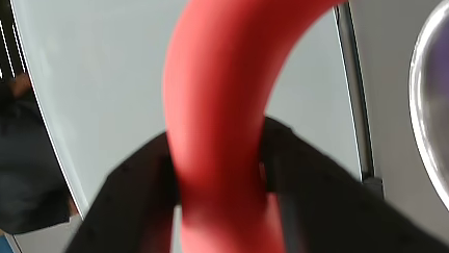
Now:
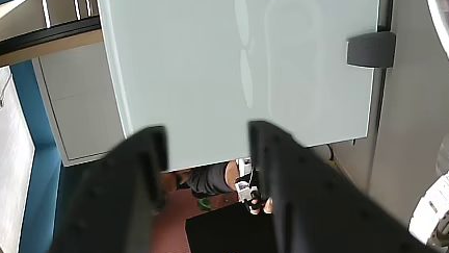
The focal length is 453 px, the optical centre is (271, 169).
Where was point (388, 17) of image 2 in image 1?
[369, 160]
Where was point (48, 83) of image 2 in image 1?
out of view
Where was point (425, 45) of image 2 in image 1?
[415, 185]
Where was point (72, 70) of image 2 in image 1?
[45, 238]
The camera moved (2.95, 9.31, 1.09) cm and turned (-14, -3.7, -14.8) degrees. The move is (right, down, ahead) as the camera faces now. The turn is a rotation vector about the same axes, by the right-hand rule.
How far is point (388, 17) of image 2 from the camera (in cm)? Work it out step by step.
Same point in image 1: (369, 160)
Lens distortion: too large to triangulate
Depth: about 57.3 cm
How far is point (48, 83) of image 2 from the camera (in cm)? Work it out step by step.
Same point in image 1: out of view, so can't triangulate
Depth: about 281.8 cm
